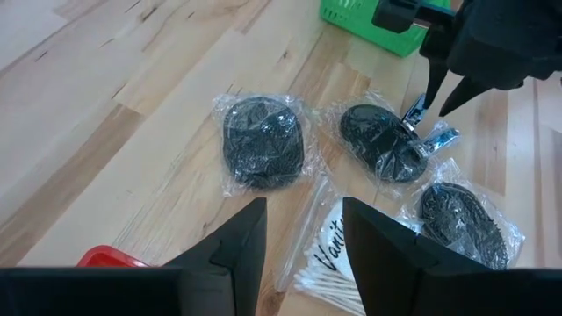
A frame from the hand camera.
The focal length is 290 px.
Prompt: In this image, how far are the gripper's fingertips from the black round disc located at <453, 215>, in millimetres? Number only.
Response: 215

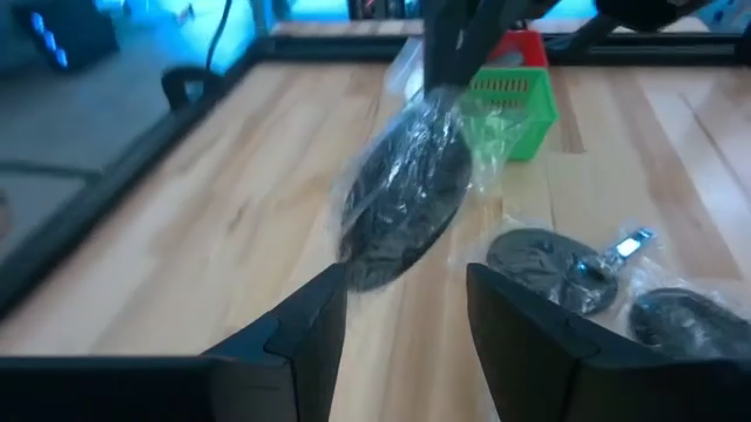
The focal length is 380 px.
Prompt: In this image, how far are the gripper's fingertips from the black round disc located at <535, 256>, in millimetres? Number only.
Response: 227

